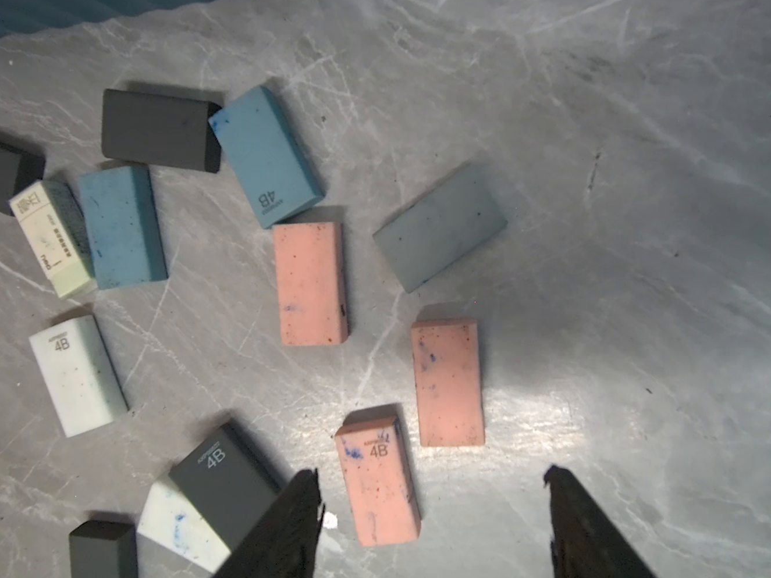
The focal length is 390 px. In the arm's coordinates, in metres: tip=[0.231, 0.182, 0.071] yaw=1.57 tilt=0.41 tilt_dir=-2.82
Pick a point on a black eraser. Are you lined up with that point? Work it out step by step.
Black eraser: at (157, 129)
Going straight down, the gripper lands at: (455, 401)
Gap right in the picture ≈ -0.116 m
Gap up in the picture ≈ 0.096 m
Picture right, in the arm's axes = (cos(yaw), sin(yaw)) = (cos(1.57), sin(1.57)) = (0.001, 1.000)
Picture up, in the arm's axes = (-sin(yaw), cos(yaw)) = (-1.000, 0.001)
Move = gap right × picture right + gap up × picture up = -0.116 × (0.001, 1.000) + 0.096 × (-1.000, 0.001) = (-0.096, -0.116) m
Target = tip + move = (0.231, 0.182) + (-0.096, -0.116) = (0.135, 0.066) m
Distance to move = √((-0.096)² + (-0.116)²) = 0.151 m
Lined up (within 0.02 m)? 0.151 ≥ 0.02, so no
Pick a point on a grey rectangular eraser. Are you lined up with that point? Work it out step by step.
Grey rectangular eraser: at (455, 217)
Going straight down, the gripper lands at: (455, 401)
Gap right in the picture ≈ -0.001 m
Gap up in the picture ≈ 0.065 m
Picture right, in the arm's axes = (cos(yaw), sin(yaw)) = (cos(1.57), sin(1.57)) = (0.001, 1.000)
Picture up, in the arm's axes = (-sin(yaw), cos(yaw)) = (-1.000, 0.001)
Move = gap right × picture right + gap up × picture up = -0.001 × (0.001, 1.000) + 0.065 × (-1.000, 0.001) = (-0.065, -0.001) m
Target = tip + move = (0.231, 0.182) + (-0.065, -0.001) = (0.166, 0.181) m
Distance to move = √((-0.065)² + (-0.001)²) = 0.065 m
Lined up (within 0.02 m)? 0.065 ≥ 0.02, so no
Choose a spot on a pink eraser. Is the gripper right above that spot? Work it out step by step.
Pink eraser: at (308, 243)
Going straight down, the gripper lands at: (455, 401)
Gap right in the picture ≈ -0.056 m
Gap up in the picture ≈ 0.055 m
Picture right, in the arm's axes = (cos(yaw), sin(yaw)) = (cos(1.57), sin(1.57)) = (0.001, 1.000)
Picture up, in the arm's axes = (-sin(yaw), cos(yaw)) = (-1.000, 0.001)
Move = gap right × picture right + gap up × picture up = -0.056 × (0.001, 1.000) + 0.055 × (-1.000, 0.001) = (-0.055, -0.056) m
Target = tip + move = (0.231, 0.182) + (-0.055, -0.056) = (0.176, 0.126) m
Distance to move = √((-0.055)² + (-0.056)²) = 0.078 m
Lined up (within 0.02 m)? 0.078 ≥ 0.02, so no
